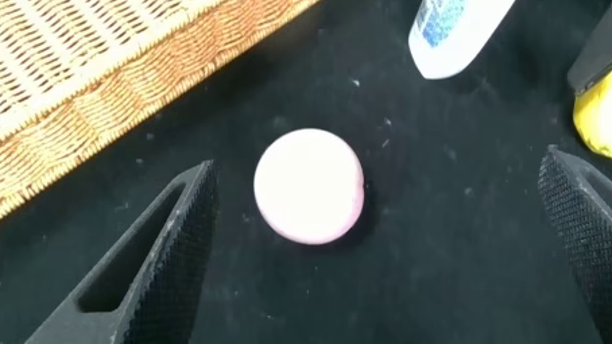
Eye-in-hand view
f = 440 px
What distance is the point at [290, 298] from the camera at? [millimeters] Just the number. 266
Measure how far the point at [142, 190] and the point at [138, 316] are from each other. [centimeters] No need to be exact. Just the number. 23
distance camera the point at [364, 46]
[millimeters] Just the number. 324
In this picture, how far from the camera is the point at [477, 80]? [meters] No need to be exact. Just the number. 0.32
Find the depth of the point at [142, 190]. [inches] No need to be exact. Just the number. 11
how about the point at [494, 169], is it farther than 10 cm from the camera Yes
